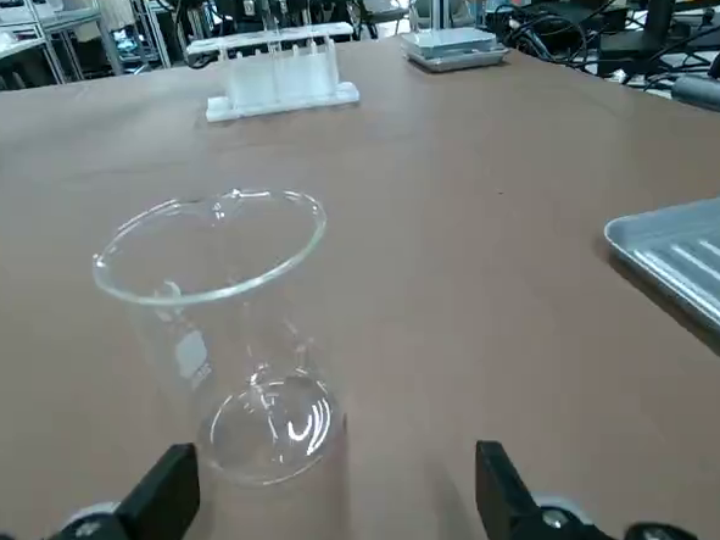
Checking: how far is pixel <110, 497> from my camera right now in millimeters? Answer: 189
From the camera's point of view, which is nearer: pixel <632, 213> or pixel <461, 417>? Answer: pixel <461, 417>
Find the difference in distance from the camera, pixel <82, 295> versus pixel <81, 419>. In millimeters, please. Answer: 94
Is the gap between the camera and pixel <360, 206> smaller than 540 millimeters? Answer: yes
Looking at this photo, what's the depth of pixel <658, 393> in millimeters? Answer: 205
